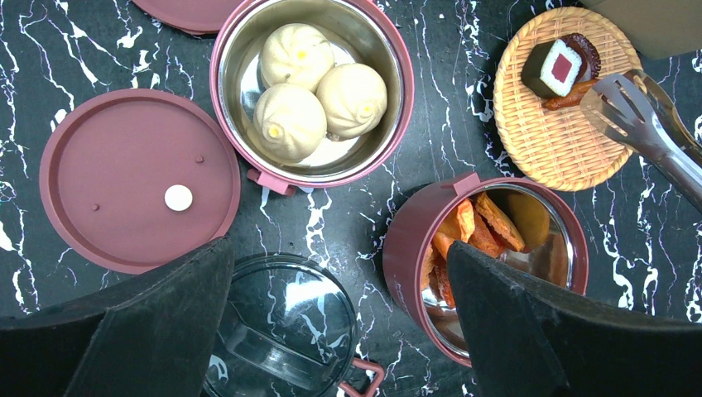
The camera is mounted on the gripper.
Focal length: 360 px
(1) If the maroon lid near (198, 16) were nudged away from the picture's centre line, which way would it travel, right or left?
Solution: left
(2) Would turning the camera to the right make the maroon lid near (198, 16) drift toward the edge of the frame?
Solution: yes
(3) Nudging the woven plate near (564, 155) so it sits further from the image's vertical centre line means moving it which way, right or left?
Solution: right
